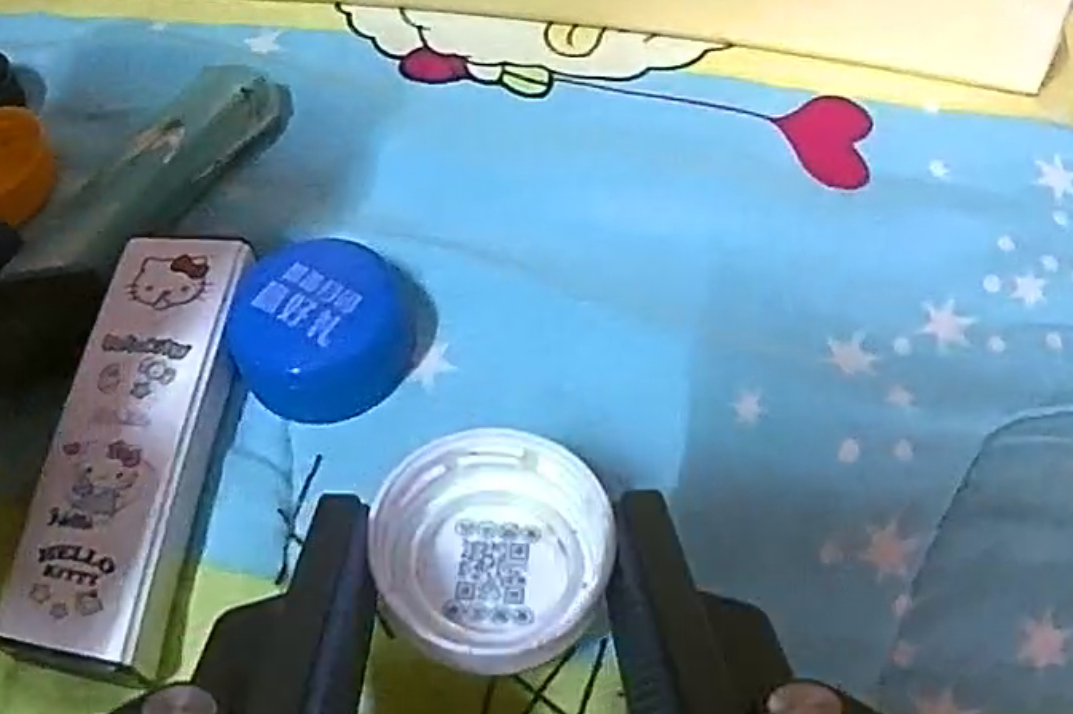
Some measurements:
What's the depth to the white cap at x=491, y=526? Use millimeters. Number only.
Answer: 120
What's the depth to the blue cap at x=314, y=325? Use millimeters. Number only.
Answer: 151
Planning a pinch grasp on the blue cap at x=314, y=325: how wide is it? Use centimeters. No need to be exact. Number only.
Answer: 3
